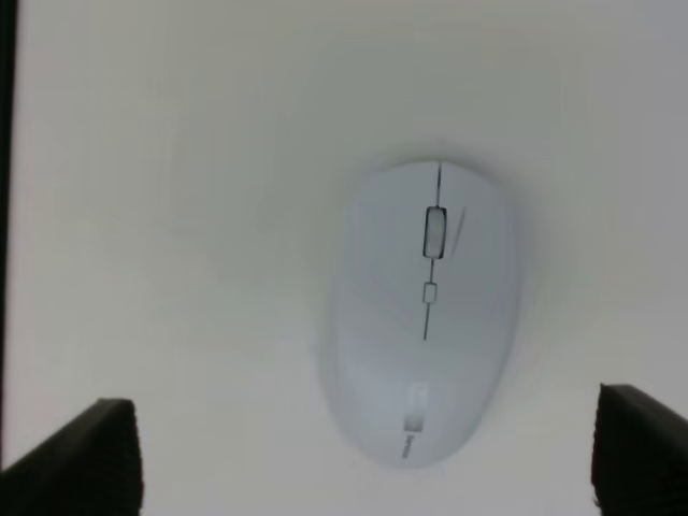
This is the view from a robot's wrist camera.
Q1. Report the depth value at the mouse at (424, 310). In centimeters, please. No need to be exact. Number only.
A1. 22

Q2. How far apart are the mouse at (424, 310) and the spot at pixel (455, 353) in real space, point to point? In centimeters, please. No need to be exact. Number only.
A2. 2

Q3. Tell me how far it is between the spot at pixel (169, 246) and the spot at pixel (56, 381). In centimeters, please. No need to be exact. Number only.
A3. 6

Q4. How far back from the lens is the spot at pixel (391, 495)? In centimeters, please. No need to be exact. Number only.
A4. 25

